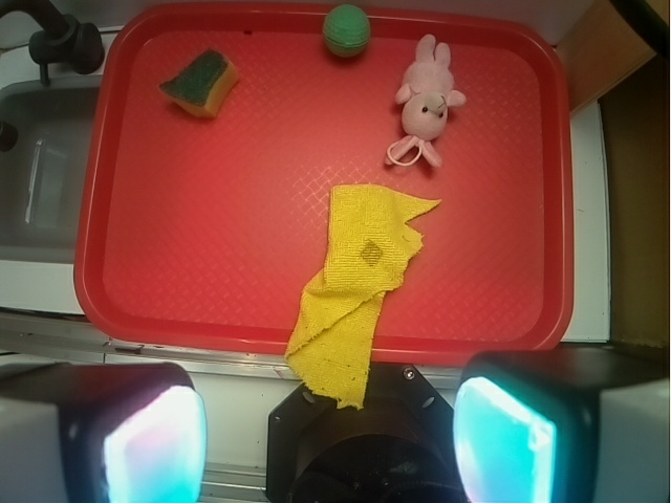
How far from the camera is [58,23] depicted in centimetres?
27.5

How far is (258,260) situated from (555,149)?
10.73 inches

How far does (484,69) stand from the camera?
304 mm

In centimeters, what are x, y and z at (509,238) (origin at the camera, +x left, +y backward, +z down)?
(-16.2, -28.9, -1.5)

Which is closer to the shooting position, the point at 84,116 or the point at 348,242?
the point at 348,242

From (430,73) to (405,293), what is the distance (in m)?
0.181

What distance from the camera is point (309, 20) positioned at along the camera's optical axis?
0.302 meters

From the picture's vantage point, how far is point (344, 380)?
0.875ft

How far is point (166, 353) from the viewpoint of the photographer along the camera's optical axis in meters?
0.294

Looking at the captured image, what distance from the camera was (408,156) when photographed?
29.6 cm

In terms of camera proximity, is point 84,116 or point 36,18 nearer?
point 36,18

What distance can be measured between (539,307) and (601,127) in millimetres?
182

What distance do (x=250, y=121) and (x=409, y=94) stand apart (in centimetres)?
13.9

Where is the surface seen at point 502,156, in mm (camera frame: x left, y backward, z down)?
(-161, -296, -88)

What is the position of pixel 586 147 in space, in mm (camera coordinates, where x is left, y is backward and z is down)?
(-245, -297, -100)

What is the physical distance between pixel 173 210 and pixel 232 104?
4.31 inches

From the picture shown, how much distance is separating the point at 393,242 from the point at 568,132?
0.184 metres

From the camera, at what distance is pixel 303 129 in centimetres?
30.4

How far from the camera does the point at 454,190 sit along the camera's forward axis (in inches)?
11.59

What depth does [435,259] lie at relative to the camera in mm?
290
